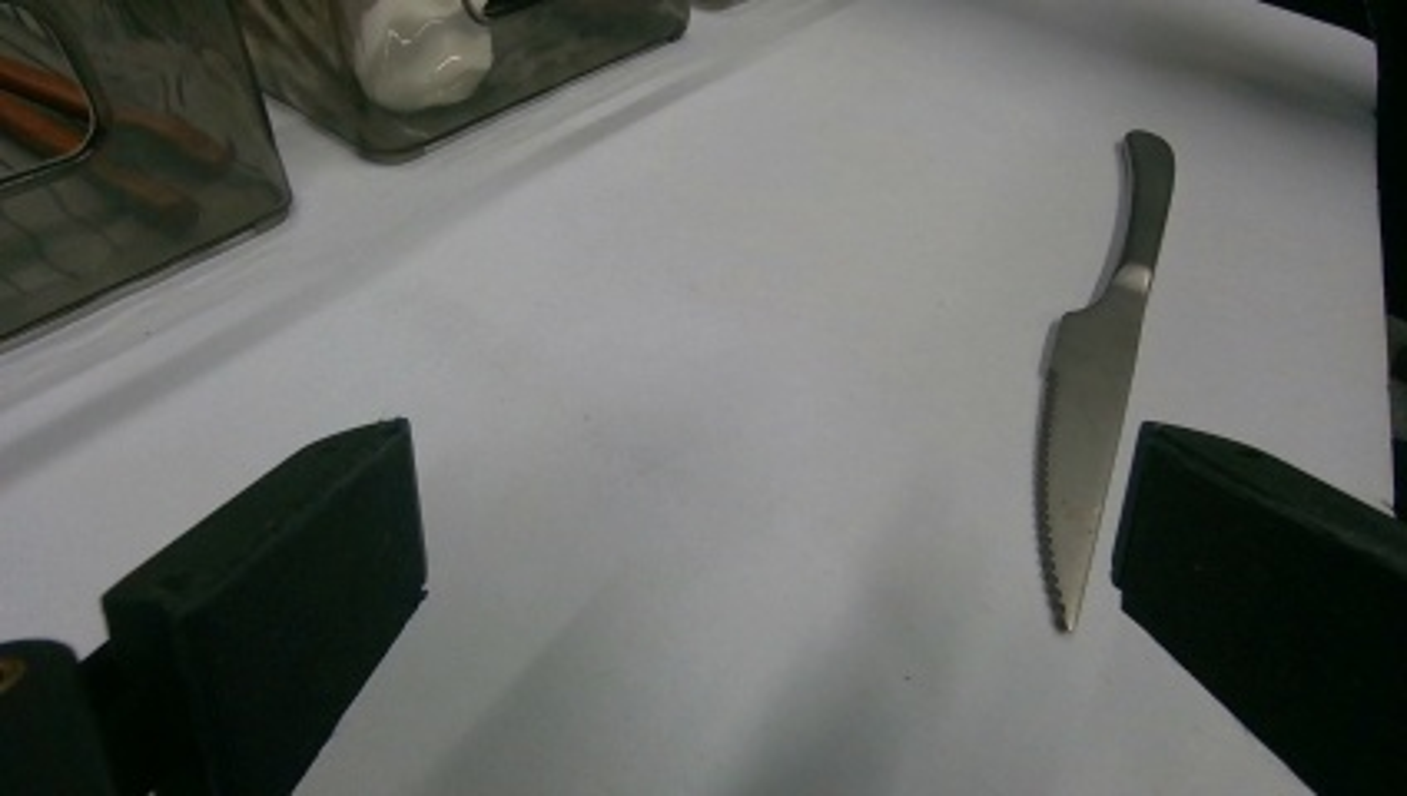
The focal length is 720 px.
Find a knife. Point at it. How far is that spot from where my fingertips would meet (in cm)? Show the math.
Where the fingertips would meet: at (765, 445), depth ~ 11.4 cm
Knife: at (1096, 333), depth ~ 19.6 cm
Ahead = object depth - fingertip depth = 19.6 - 11.4 = 8.2 cm
Right of the fingertips ~ 9.8 cm
Down from the fingertips ~ -2.5 cm
Distance = sqrt(ahead**2 + right**2 + down**2) = sqrt(8.2**2 + 9.8**2 + (-2.5)**2) = 13.0 cm
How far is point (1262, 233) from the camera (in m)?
0.253
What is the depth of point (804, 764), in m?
0.118
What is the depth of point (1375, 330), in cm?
22.5
